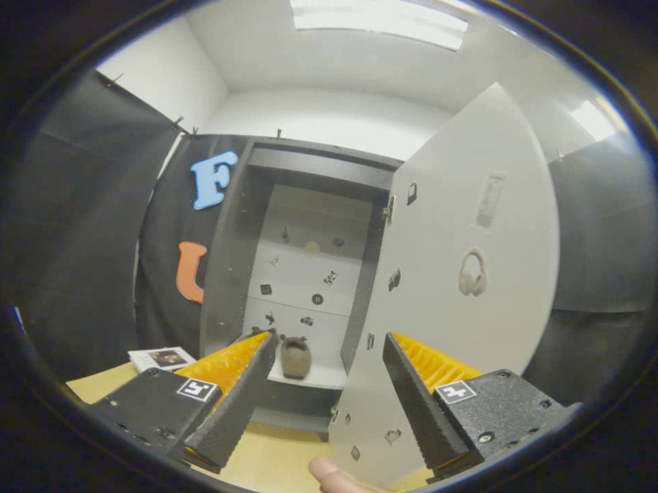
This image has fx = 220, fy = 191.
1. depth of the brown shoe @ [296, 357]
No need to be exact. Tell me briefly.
Roughly 502 millimetres.
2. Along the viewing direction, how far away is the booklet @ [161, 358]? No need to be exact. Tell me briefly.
The depth is 584 millimetres.
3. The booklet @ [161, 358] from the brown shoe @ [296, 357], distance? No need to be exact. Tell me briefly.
I get 606 millimetres.
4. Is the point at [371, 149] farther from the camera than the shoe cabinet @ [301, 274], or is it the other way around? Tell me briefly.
The more distant is the point at [371, 149].
